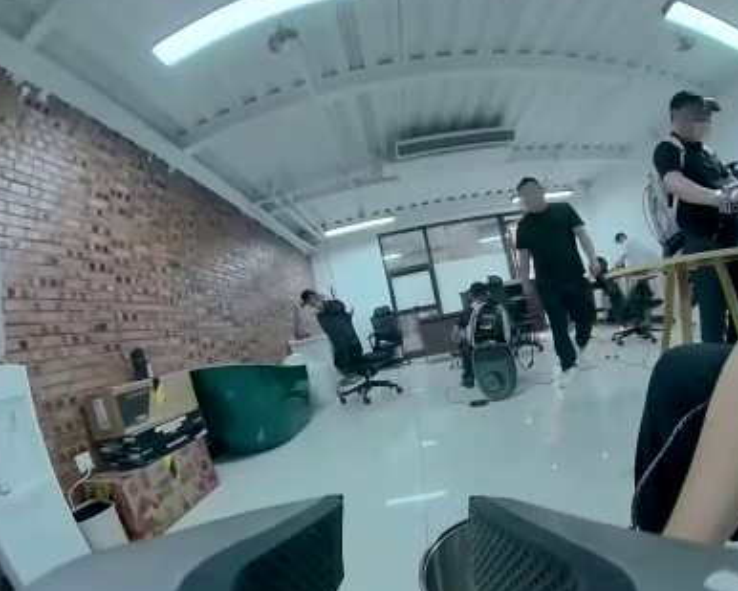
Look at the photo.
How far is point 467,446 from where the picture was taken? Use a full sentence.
The z-distance from the camera to point 467,446 is 1304 millimeters.
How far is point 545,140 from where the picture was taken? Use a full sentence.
The z-distance from the camera to point 545,140 is 3563 millimeters.
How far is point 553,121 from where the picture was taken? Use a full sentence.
The z-distance from the camera to point 553,121 is 3126 millimeters.
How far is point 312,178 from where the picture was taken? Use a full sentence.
The z-distance from the camera to point 312,178 is 3839 millimeters.
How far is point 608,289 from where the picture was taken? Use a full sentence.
The z-distance from the camera to point 608,289 is 2958 millimeters.
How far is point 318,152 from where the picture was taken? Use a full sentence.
The z-distance from the camera to point 318,152 is 3331 millimeters.
